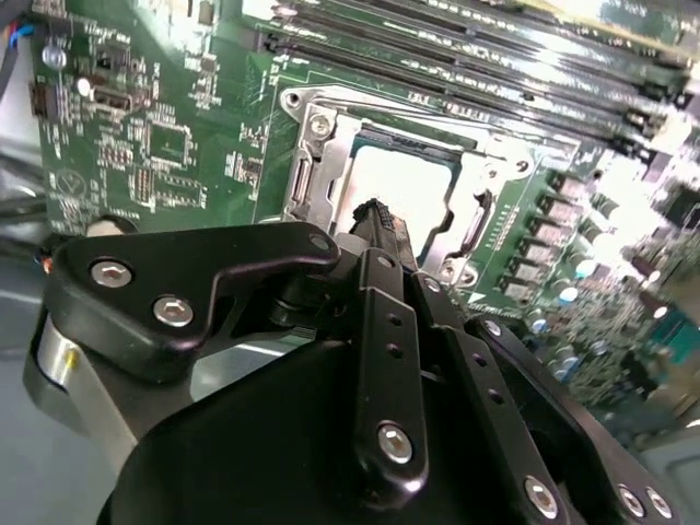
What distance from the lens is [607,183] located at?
17.9 centimetres

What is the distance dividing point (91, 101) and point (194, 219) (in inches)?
2.34

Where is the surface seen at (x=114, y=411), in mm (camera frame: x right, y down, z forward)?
(-36, 24, 66)

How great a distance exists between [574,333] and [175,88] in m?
0.22

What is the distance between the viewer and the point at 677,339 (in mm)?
211

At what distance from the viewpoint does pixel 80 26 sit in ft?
0.50

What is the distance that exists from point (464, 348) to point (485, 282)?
11.4 cm

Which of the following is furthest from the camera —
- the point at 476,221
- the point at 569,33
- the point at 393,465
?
the point at 476,221

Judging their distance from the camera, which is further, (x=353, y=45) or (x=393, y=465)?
(x=353, y=45)

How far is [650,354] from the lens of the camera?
221mm

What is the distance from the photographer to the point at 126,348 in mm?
69

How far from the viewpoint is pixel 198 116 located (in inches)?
6.65

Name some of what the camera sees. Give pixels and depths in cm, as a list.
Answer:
- cpu (408,184): 17.2 cm

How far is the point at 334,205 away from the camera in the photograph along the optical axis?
0.18 meters

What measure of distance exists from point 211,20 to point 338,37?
0.149ft

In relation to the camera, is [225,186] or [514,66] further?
[225,186]

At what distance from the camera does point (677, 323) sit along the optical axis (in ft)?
0.69

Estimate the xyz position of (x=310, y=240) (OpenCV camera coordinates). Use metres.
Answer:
(-0.010, -0.005, 0.116)
